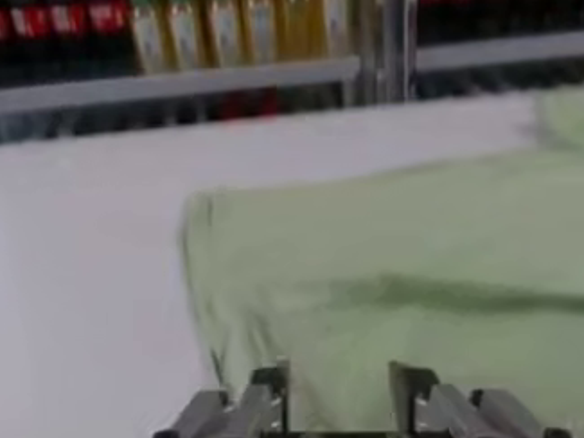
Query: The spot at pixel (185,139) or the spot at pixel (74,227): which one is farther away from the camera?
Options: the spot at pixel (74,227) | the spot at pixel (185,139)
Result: the spot at pixel (185,139)
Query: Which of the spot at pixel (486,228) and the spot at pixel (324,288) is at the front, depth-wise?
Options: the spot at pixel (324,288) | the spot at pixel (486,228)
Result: the spot at pixel (324,288)
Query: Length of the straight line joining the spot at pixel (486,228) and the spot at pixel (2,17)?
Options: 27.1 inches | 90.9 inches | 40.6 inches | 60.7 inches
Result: 40.6 inches
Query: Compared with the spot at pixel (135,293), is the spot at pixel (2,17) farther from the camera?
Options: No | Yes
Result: Yes
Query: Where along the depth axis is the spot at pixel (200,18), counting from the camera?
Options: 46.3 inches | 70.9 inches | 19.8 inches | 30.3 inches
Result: 46.3 inches
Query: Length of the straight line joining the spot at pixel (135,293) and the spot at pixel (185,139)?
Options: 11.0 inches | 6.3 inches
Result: 11.0 inches
